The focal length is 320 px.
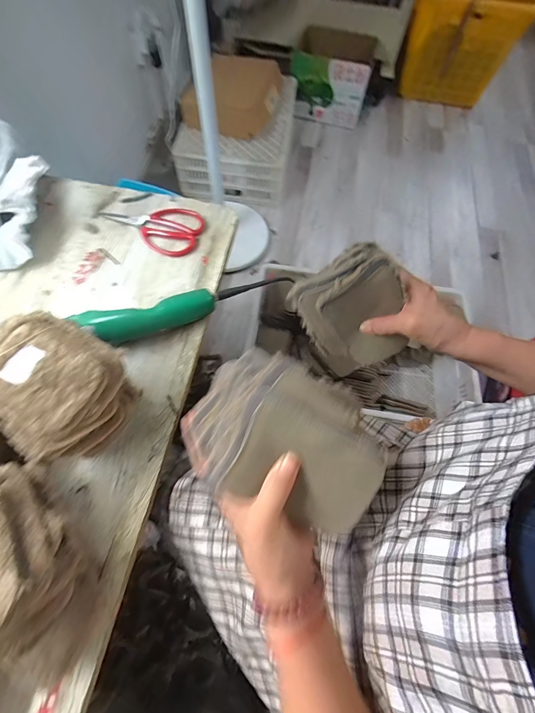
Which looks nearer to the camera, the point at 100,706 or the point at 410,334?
the point at 410,334

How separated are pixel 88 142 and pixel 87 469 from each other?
180.3 cm

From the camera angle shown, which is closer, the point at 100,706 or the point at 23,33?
the point at 100,706

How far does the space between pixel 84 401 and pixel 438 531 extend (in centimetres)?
31.3

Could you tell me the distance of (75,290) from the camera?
0.490 metres

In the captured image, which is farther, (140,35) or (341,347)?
(140,35)

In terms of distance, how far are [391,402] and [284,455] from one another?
0.731m

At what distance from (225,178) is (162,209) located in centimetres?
83.6

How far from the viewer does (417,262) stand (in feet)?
4.145

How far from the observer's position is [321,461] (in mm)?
243

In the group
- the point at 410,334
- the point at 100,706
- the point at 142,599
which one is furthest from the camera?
the point at 142,599

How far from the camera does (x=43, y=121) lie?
1.476 meters

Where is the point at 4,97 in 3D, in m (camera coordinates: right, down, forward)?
(-1.155, -1.136, 1.384)

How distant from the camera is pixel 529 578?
0.153 metres

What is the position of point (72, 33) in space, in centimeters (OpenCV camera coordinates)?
(-74.1, -122.9, 119.9)

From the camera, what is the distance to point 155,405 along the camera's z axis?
0.417m

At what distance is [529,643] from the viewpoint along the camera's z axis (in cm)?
13.5

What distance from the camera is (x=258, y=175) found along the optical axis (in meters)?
1.202

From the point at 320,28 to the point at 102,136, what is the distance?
1126mm

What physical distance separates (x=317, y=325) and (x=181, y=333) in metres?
0.202

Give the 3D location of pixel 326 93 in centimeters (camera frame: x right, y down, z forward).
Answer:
(26.4, -117.9, 141.3)

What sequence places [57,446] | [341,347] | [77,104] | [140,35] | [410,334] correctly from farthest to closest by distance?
[77,104]
[140,35]
[341,347]
[410,334]
[57,446]

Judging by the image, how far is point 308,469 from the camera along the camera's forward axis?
247 millimetres
